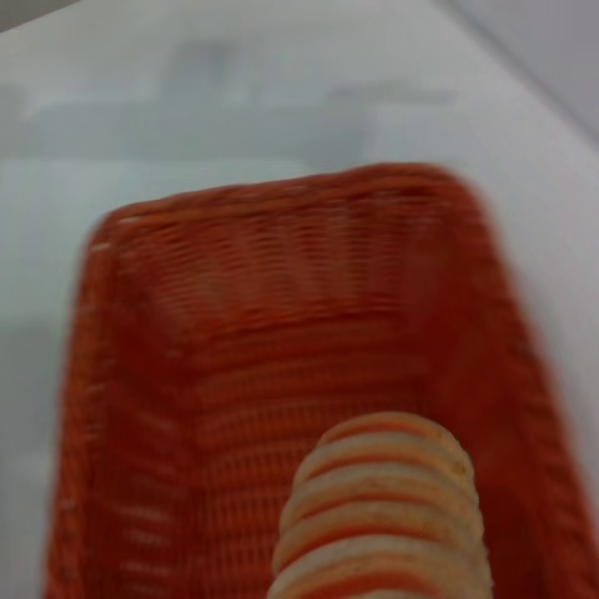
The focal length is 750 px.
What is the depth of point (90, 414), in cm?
33.8
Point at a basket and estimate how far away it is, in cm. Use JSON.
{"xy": [300, 325], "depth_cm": 41.2}
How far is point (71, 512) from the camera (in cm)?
31.1
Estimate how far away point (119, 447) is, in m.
0.352
